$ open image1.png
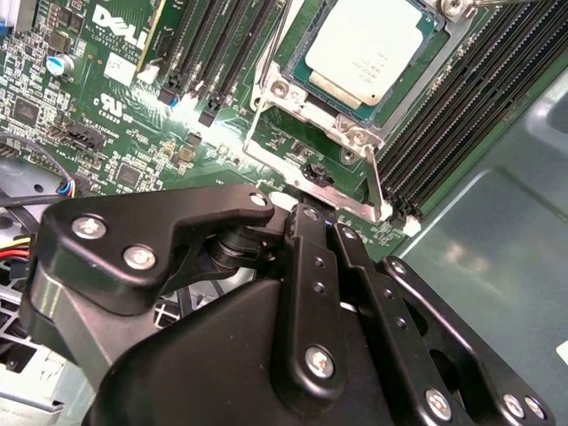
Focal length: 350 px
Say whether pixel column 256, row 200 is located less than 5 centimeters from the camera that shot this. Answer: No.
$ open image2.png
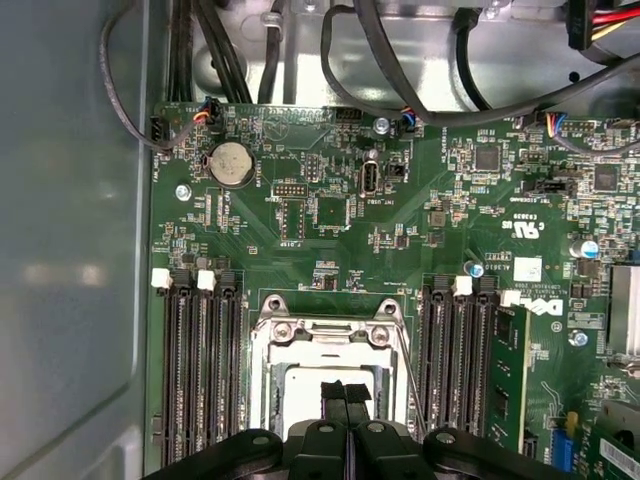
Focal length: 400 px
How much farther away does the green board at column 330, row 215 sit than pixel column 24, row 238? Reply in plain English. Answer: Along the depth axis, the green board at column 330, row 215 lies beyond pixel column 24, row 238 by 8 centimeters.
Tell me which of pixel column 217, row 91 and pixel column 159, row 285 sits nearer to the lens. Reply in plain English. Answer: The nearer to the camera, of pixel column 217, row 91 and pixel column 159, row 285, is pixel column 159, row 285.
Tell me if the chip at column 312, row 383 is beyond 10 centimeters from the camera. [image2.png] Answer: Yes.
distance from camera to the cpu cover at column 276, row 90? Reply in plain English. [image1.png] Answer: The image puts the cpu cover at column 276, row 90 at a depth of 17 centimeters.
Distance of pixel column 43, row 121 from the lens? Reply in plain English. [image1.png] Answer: The depth of pixel column 43, row 121 is 18 centimeters.
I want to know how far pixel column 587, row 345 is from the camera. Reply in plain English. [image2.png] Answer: The camera depth at pixel column 587, row 345 is 19 centimeters.
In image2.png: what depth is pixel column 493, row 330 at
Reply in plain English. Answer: From where the picture was taken, pixel column 493, row 330 is about 19 centimeters away.
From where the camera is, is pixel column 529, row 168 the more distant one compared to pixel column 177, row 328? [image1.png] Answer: Yes.
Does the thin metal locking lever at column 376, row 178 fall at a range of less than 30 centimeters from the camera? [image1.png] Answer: Yes.
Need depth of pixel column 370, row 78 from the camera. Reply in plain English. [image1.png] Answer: From the lens, pixel column 370, row 78 is about 16 centimeters away.
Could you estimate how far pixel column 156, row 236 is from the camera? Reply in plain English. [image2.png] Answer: From where the picture was taken, pixel column 156, row 236 is about 19 centimeters away.
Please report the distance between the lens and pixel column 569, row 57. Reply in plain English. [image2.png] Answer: The estimated depth of pixel column 569, row 57 from the camera is 20 centimeters.
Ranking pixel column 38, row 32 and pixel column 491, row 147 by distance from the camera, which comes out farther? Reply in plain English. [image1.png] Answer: Of pixel column 38, row 32 and pixel column 491, row 147, the one sitting further away is pixel column 491, row 147.
